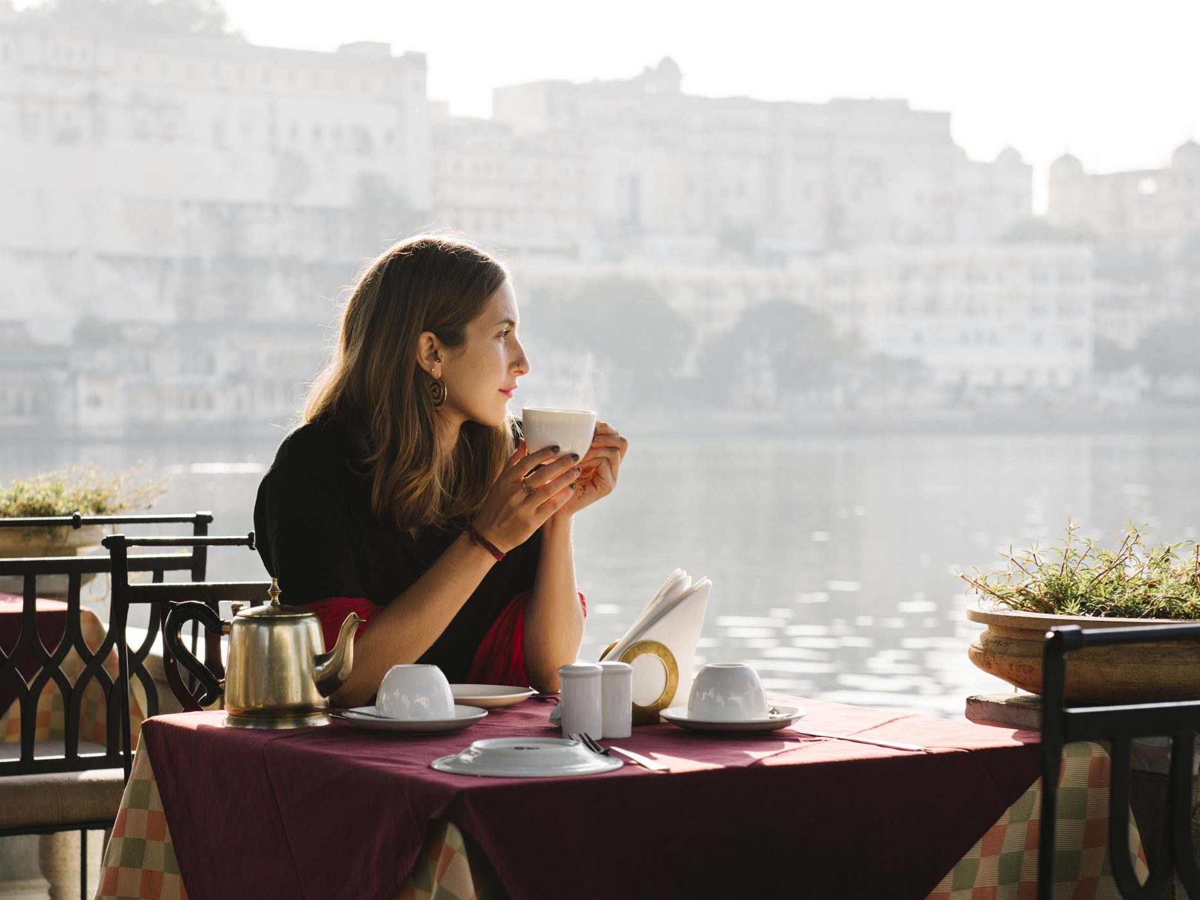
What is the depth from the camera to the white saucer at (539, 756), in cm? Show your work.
Edge pixels: (432, 762), (623, 762)
Actual size across the view: about 14.5 cm
Size in pixels = 623 - 432 = 191 px
Focal length: about 1800 px
Distance = focal length * actual size / size in pixels = 1800 * 14.5 / 191 = 136.6 cm
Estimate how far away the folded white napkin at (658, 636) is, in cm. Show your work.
Edge pixels: (675, 570), (645, 721)
Actual size across the view: about 14.4 cm
Size in pixels = sqrt((675 - 645)^2 + (721 - 570)^2) = 154 px
Distance = focal length * actual size / size in pixels = 1800 * 14.4 / 154 = 168.3 cm
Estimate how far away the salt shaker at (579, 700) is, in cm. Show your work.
Edge pixels: (579, 662), (579, 735)
Actual size across the view: about 6.2 cm
Size in pixels = 735 - 662 = 73 px
Distance = focal length * actual size / size in pixels = 1800 * 6.2 / 73 = 152.9 cm
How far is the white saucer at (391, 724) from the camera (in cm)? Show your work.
Edge pixels: (342, 717), (487, 715)
Actual size across the view: about 12.6 cm
Size in pixels = sqrt((487 - 342)^2 + (717 - 715)^2) = 145 px
Distance = focal length * actual size / size in pixels = 1800 * 12.6 / 145 = 156.4 cm
